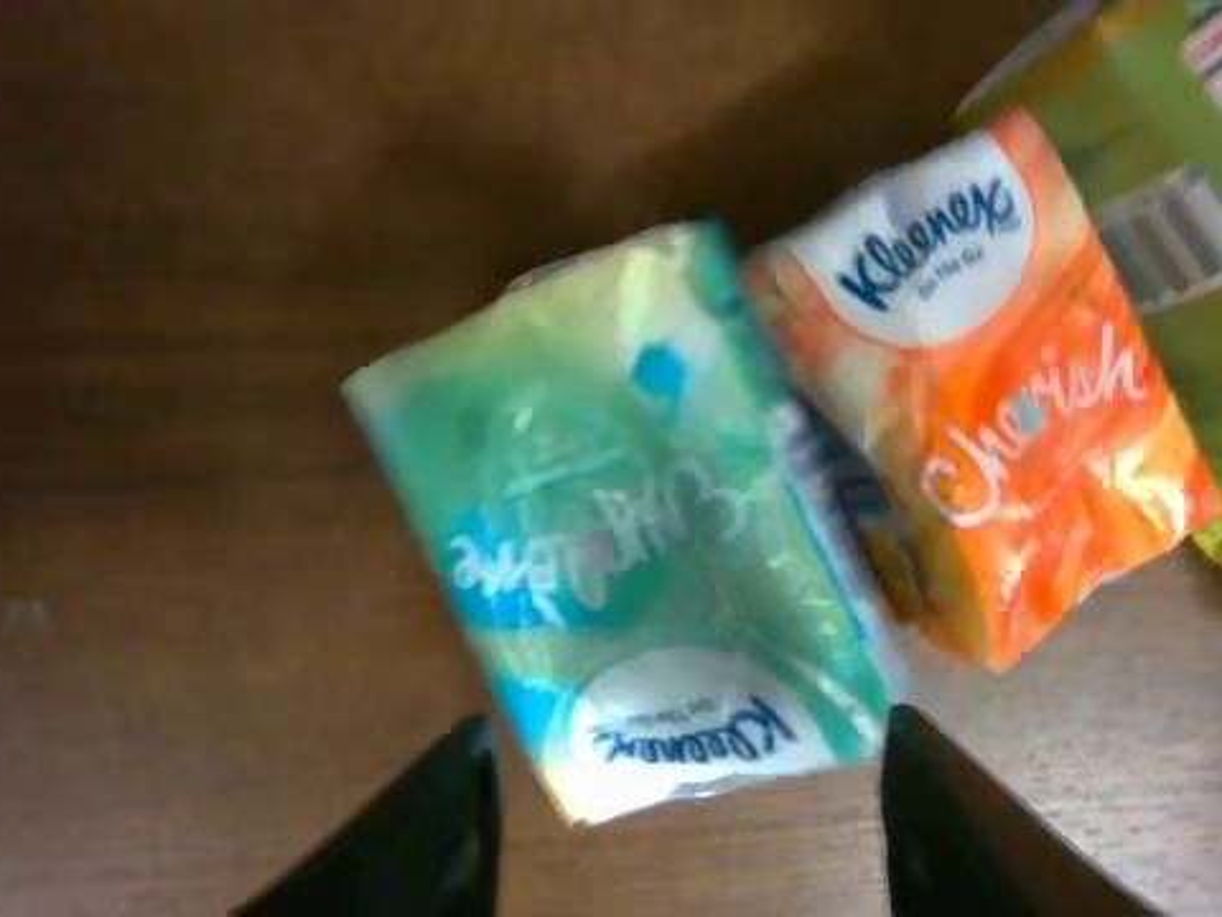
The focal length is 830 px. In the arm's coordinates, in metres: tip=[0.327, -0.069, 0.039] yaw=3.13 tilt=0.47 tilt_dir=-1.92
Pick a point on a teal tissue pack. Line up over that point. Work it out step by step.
Teal tissue pack: at (622, 546)
Going straight down, the gripper lands at: (662, 699)
Offset right in the image: about -0.005 m
Offset up in the image: about 0.022 m
Image right, in the arm's axes = (cos(yaw), sin(yaw)) = (cos(3.13), sin(3.13)) = (-1.000, 0.012)
Image up, in the arm's axes = (-sin(yaw), cos(yaw)) = (-0.012, -1.000)
Move = offset right * image right + offset up * image up = -0.005 * (-1.000, 0.012) + 0.022 * (-0.012, -1.000) = (0.005, -0.022) m
Target = tip + move = (0.327, -0.069) + (0.005, -0.022) = (0.332, -0.091) m
Length of the move = sqrt(0.005^2 + (-0.022)^2) = 0.023 m
Lined up before the move (within 0.02 m)? 0.023 >= 0.02, so no
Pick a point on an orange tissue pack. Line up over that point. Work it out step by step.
Orange tissue pack: at (1001, 411)
Going straight down, the gripper lands at: (662, 699)
Offset right in the image: about 0.052 m
Offset up in the image: about 0.042 m
Image right, in the arm's axes = (cos(yaw), sin(yaw)) = (cos(3.13), sin(3.13)) = (-1.000, 0.012)
Image up, in the arm's axes = (-sin(yaw), cos(yaw)) = (-0.012, -1.000)
Move = offset right * image right + offset up * image up = 0.052 * (-1.000, 0.012) + 0.042 * (-0.012, -1.000) = (-0.053, -0.041) m
Target = tip + move = (0.327, -0.069) + (-0.053, -0.041) = (0.274, -0.110) m
Length of the move = sqrt((-0.053)^2 + (-0.041)^2) = 0.067 m
Lined up before the move (within 0.02 m)? 0.067 >= 0.02, so no
